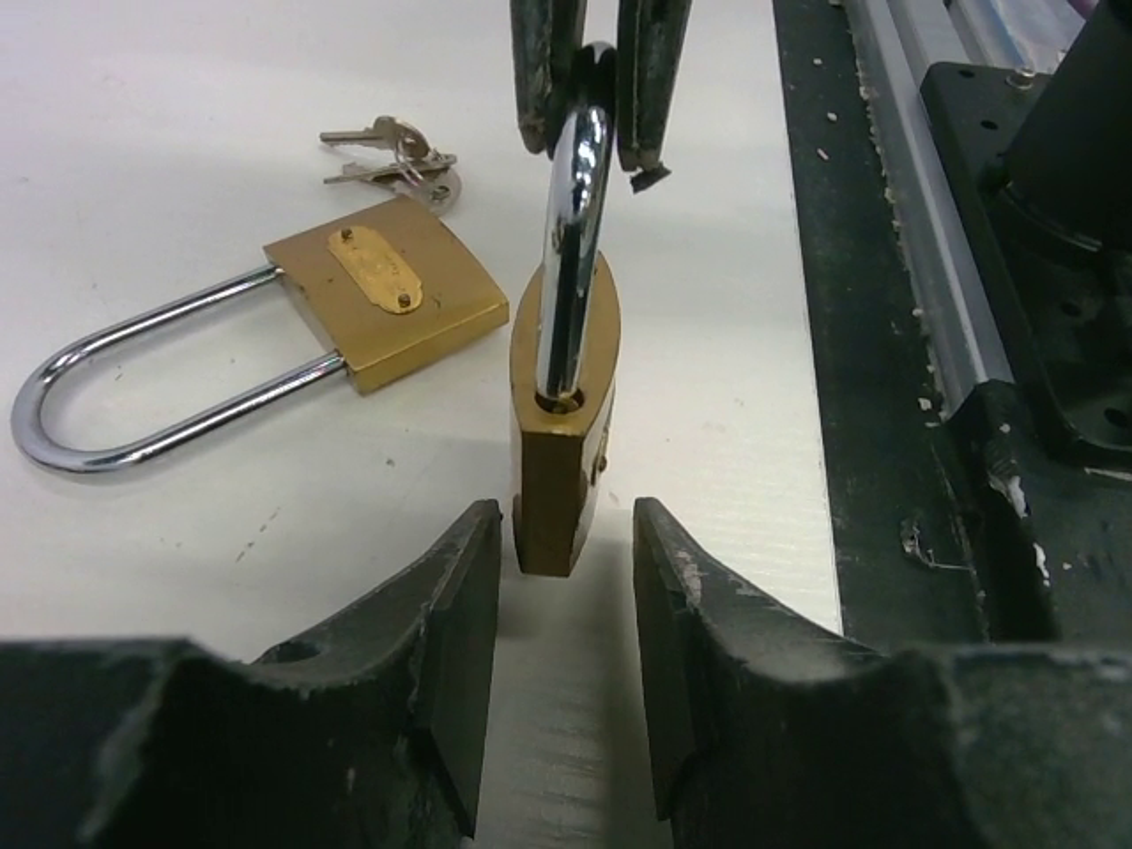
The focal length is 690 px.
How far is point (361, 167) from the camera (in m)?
0.23
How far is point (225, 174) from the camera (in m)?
0.23
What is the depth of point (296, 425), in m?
0.17
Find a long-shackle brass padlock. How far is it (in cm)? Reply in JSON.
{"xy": [395, 292], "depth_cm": 17.9}
